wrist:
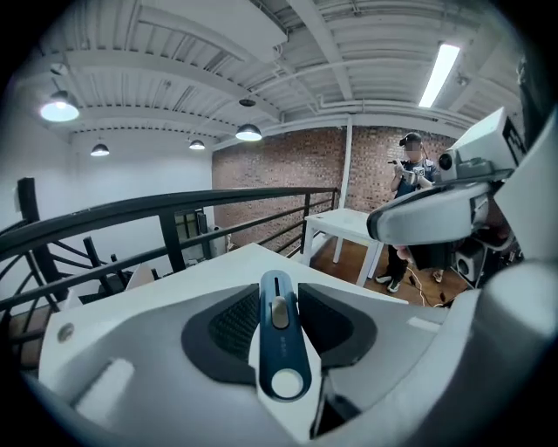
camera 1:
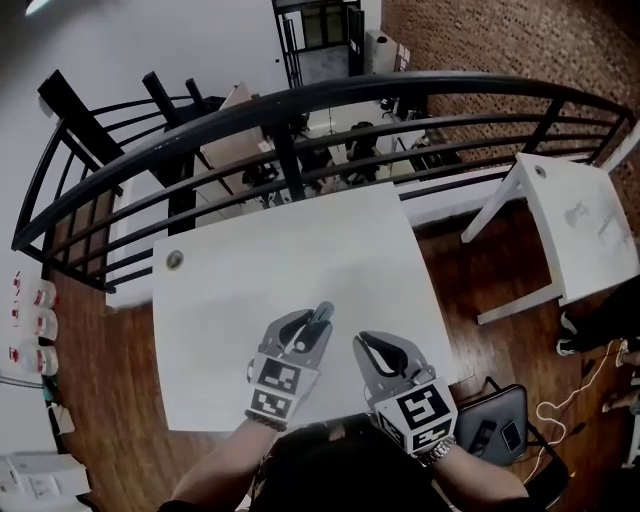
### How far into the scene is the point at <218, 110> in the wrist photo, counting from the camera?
approx. 287 centimeters

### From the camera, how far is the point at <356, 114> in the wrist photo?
approx. 215 centimeters

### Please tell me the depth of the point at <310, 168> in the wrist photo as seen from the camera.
approx. 320 centimeters

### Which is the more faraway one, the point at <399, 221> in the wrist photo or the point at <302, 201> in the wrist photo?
the point at <302, 201> in the wrist photo

